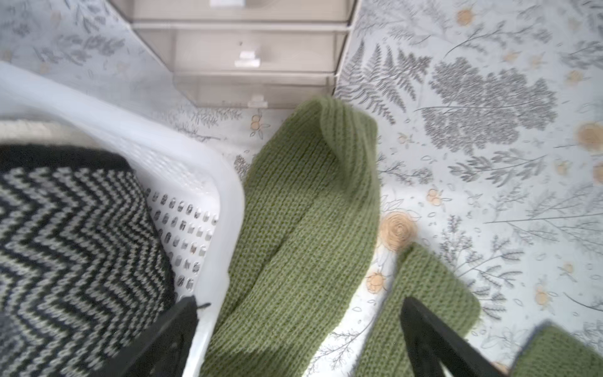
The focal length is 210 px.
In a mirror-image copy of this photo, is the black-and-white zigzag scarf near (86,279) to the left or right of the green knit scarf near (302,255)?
right

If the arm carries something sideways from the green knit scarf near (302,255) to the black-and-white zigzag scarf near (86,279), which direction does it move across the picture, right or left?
left

